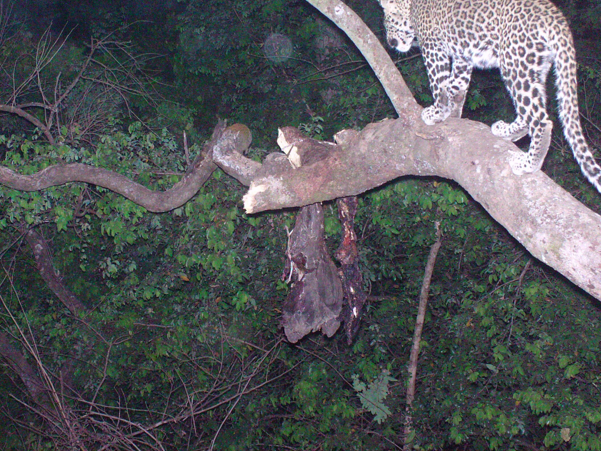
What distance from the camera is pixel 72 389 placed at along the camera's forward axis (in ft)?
18.6

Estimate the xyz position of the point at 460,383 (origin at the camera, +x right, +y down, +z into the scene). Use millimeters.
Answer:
(1556, 1539, 6533)

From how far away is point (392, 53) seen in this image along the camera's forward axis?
782cm

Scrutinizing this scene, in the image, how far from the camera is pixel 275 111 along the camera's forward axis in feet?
28.6

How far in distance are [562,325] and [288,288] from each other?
8.70ft

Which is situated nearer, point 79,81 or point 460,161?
point 460,161

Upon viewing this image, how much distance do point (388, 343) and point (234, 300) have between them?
6.55 ft

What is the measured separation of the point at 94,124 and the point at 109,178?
7.31 ft

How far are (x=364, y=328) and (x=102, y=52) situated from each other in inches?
214

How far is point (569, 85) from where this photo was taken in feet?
10.7

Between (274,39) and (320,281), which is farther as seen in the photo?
(274,39)

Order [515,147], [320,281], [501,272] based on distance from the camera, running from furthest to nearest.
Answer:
[501,272] → [320,281] → [515,147]

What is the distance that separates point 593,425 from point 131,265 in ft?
15.1

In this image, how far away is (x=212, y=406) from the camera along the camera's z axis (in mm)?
5323

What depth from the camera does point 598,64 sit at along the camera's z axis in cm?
741

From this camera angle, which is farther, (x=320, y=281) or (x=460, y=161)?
(x=320, y=281)

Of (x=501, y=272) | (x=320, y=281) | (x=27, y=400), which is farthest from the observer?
(x=27, y=400)

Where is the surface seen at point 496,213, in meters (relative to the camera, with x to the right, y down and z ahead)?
(0.80, -0.05, 2.75)

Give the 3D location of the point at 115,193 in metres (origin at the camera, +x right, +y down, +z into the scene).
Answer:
(-1.63, -0.28, 5.81)

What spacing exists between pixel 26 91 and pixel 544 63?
581cm

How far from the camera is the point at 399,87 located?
336cm

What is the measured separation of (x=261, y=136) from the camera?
27.7 feet

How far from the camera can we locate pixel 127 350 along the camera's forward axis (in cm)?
681
